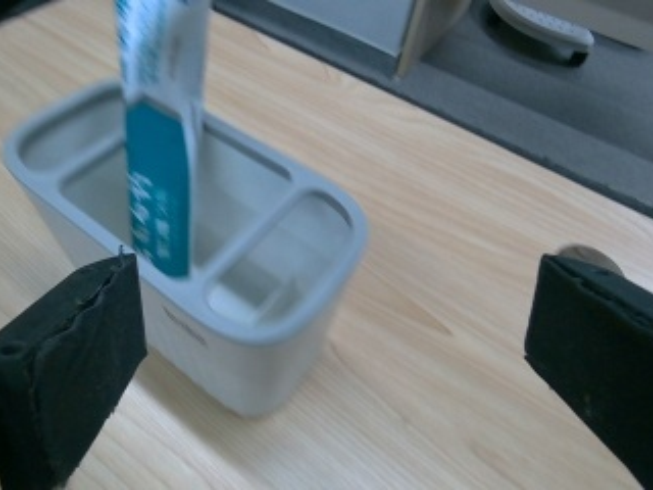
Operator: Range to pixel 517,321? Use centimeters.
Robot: 29.0cm.
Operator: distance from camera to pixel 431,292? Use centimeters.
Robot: 29.3cm.
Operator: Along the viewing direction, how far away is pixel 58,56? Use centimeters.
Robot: 38.8cm.
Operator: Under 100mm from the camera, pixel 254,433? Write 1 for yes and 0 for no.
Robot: 0
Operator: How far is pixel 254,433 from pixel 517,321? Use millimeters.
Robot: 177mm.
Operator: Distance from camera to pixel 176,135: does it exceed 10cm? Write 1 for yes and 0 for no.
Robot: 1
